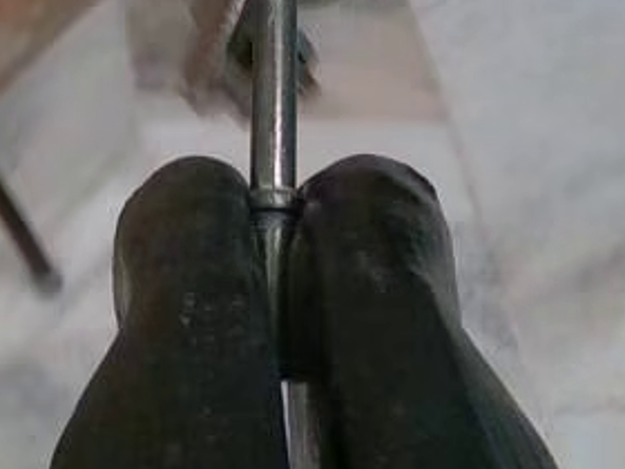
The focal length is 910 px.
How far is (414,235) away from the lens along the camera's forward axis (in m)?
0.083

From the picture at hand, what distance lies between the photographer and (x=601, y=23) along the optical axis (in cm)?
102.1

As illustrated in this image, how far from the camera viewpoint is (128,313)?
0.079 meters

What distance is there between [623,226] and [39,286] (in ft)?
1.888

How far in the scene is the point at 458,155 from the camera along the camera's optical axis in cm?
94.3

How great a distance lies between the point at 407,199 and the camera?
0.289 feet

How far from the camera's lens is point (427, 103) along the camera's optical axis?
96.3cm

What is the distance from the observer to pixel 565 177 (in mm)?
944

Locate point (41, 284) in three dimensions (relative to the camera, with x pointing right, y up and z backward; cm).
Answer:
(-26.2, -4.9, -85.0)

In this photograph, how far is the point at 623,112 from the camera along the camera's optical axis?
3.215 feet

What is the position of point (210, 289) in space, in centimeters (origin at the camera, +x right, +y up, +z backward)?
(-0.9, -0.5, -7.5)

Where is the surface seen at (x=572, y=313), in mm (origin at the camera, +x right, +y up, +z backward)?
(241, -74, -889)

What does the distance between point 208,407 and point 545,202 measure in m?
0.902

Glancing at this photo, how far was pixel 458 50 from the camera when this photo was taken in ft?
3.253
